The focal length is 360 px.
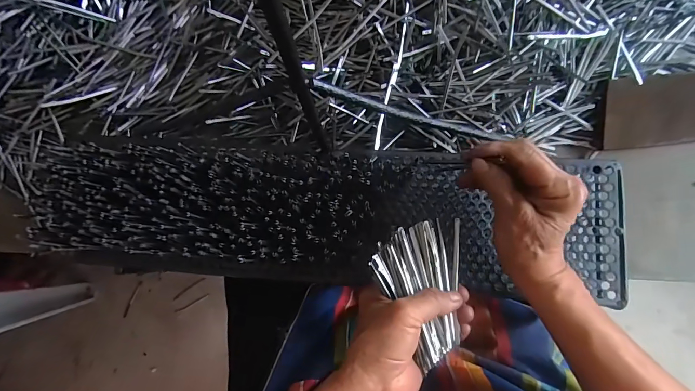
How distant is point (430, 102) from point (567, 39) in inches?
6.83

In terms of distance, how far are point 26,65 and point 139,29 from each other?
155 millimetres

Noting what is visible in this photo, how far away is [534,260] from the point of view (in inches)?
11.17

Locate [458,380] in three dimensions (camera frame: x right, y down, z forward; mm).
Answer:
(111, 186, 362)

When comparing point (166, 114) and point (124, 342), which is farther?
point (124, 342)

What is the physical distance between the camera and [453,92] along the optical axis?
0.428m

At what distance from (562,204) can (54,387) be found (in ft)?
4.160

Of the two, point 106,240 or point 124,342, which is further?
point 124,342

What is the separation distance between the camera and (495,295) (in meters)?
0.444

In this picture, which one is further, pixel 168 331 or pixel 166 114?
pixel 168 331

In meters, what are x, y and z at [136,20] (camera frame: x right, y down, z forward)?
(-0.299, -0.247, 0.510)

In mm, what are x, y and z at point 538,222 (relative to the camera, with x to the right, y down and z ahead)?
(146, 21, 277)

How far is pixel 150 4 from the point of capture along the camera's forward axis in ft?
1.678

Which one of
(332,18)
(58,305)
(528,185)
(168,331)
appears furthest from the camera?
(168,331)

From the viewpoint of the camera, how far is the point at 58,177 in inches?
14.39

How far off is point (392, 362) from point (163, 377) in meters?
0.933

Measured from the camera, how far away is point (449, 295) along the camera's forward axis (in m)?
0.293

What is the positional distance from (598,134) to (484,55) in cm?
17.3

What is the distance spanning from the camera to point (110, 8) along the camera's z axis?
49.6cm

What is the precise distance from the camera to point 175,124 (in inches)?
18.47

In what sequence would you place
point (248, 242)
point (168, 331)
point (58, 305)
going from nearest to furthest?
point (248, 242) → point (58, 305) → point (168, 331)

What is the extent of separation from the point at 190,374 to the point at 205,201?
808 mm

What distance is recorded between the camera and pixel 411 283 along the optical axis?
0.307m
